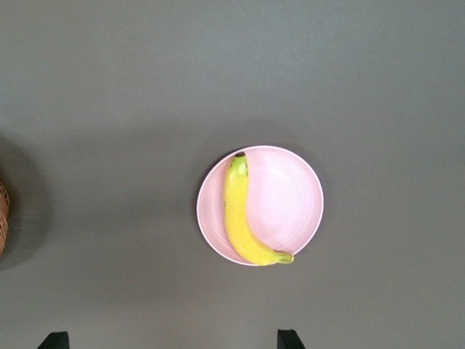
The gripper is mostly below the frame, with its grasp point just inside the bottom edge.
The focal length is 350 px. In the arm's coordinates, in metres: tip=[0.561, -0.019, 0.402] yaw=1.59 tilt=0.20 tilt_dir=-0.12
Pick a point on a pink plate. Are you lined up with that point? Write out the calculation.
Pink plate: pixel (289, 203)
Going straight down, the gripper lands at: (194, 164)
Offset right in the image ≈ 0.152 m
Offset up in the image ≈ -0.063 m
Image right, in the arm's axes = (cos(yaw), sin(yaw)) = (cos(1.59), sin(1.59)) = (-0.019, 1.000)
Image up, in the arm's axes = (-sin(yaw), cos(yaw)) = (-1.000, -0.019)
Move = offset right × image right + offset up × image up = 0.152 × (-0.019, 1.000) + (-0.063) × (-1.000, -0.019) = (0.060, 0.153) m
Goal = tip + move = (0.561, -0.019) + (0.060, 0.153) = (0.621, 0.134) m
Length of the move = √(0.060² + 0.153²) = 0.164 m
Lined up (within 0.02 m)? 0.164 ≥ 0.02, so no
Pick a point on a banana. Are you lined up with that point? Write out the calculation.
Banana: pixel (240, 211)
Going straight down, the gripper lands at: (194, 164)
Offset right in the image ≈ 0.071 m
Offset up in the image ≈ -0.068 m
Image right, in the arm's axes = (cos(yaw), sin(yaw)) = (cos(1.59), sin(1.59)) = (-0.019, 1.000)
Image up, in the arm's axes = (-sin(yaw), cos(yaw)) = (-1.000, -0.019)
Move = offset right × image right + offset up × image up = 0.071 × (-0.019, 1.000) + (-0.068) × (-1.000, -0.019) = (0.067, 0.072) m
Goal = tip + move = (0.561, -0.019) + (0.067, 0.072) = (0.628, 0.053) m
Length of the move = √(0.067² + 0.072²) = 0.098 m
Lined up (within 0.02 m)? 0.098 ≥ 0.02, so no
